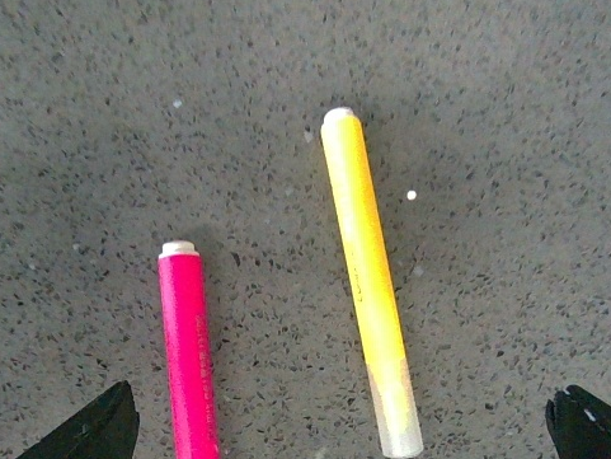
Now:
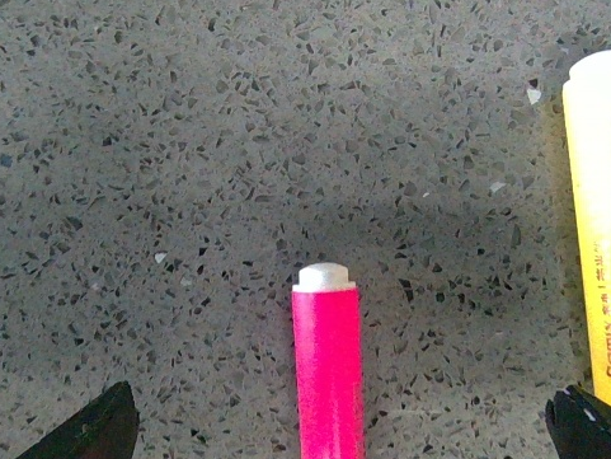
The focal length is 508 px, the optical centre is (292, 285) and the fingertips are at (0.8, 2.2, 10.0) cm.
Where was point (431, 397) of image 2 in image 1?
[255, 328]
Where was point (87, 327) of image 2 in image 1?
[26, 294]
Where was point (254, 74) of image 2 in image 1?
[135, 129]
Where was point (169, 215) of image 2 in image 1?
[81, 218]
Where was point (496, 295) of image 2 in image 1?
[293, 259]
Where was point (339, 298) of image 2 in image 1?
[188, 260]
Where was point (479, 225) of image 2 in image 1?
[279, 216]
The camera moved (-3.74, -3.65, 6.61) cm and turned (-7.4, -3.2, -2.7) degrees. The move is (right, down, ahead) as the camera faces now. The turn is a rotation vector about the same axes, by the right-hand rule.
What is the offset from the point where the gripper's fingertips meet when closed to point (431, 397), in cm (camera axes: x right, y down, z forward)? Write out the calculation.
Match in image 1: (255, 328)
Lens distortion: small
Without the rotation = (255, 328) rotated by (7.4, 3.2, 2.7) degrees = (283, 261)
Disparity in x = 283 - 431 = -148 px
Pixels from centre = 283 - 292 = -9 px
Depth = (focal length * move right - pixels from centre * move ahead) / disparity = (508 * (-3.74) - (-9) * 6.61) / (-148) = (-1899.92 - (-59.49)) / (-148) = -1840.43 / (-148) = 12.4 cm
Right of the camera = (x - centre x) * depth / focal length = (431 - 292) * 12.4 / 508 = 3.4 cm
Down from the camera = (y - centre y) * depth / focal length = (397 - 285) * 12.4 / 508 = 2.7 cm
Offset = (right, down, depth) - fingertips = (3.4, 2.7, 12.4) - (0.8, 2.2, 10.0) = (2.6, 0.5, 2.4) cm
Between the fingers? no
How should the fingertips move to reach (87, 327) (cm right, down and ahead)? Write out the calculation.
Match in image 1: (26, 294)
Lens distortion: small
Without the rotation = (26, 294) rotated by (7.4, 3.2, 2.7) degrees = (61, 217)
Disparity in y = 217 - 327 = -110 px
Pixels from centre = 217 - 285 = -68 px
Depth = (focal length * move down - pixels from centre * move ahead) / disparity = (508 * (-3.65) - (-68) * 6.61) / (-110) = (-1854.2 - (-449.48)) / (-110) = -1404.72 / (-110) = 12.8 cm
Right of the camera = (x - centre x) * depth / focal length = (87 - 292) * 12.8 / 508 = -5.2 cm
Down from the camera = (y - centre y) * depth / focal length = (327 - 285) * 12.8 / 508 = 1.1 cm
Offset = (right, down, depth) - fingertips = (-5.2, 1.1, 12.8) - (0.8, 2.2, 10.0) = (-6.0, -1.1, 2.8) cm
Between the fingers? no
